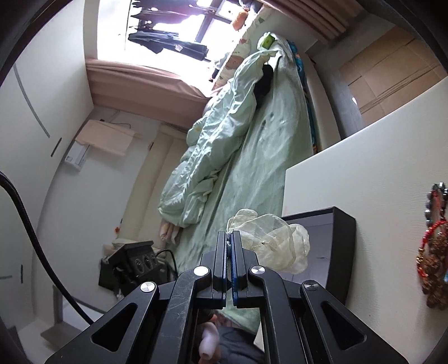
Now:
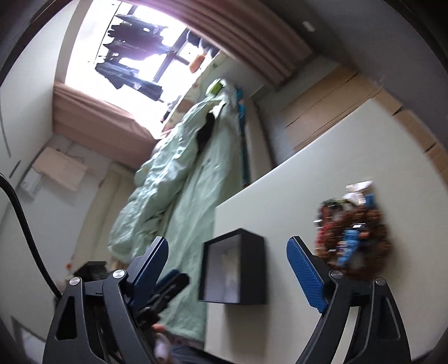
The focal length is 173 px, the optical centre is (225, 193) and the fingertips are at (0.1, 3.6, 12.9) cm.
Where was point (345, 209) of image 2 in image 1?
out of view
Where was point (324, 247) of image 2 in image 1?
[434, 253]
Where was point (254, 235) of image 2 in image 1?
[347, 216]
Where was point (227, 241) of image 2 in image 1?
[312, 219]
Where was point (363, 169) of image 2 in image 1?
out of view
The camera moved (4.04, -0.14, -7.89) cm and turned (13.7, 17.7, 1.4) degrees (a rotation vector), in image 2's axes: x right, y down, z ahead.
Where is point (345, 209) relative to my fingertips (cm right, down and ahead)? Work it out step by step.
Same point in image 1: out of view, so can't triangulate
Depth by eye ≈ 17.0 cm
Right of the camera ≈ 14.3 cm
Down from the camera ≈ 1.9 cm
From the fingertips = (right, down, depth) - fingertips = (14.3, 1.9, 17.0) - (0.1, 3.6, 12.9) = (14.2, -1.7, 4.1) cm
Would the fingertips close on that exact spot? no
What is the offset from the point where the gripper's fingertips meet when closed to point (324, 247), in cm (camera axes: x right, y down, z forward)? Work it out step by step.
Same point in image 1: (434, 253)
Lens distortion: too large to triangulate
Depth by eye ≈ 16.4 cm
Right of the camera ≈ 11.1 cm
Down from the camera ≈ 6.1 cm
From the fingertips = (right, down, depth) - fingertips = (11.1, 6.1, 16.4) - (0.1, 3.6, 12.9) = (11.0, 2.5, 3.5) cm
Would the fingertips close on that exact spot? no
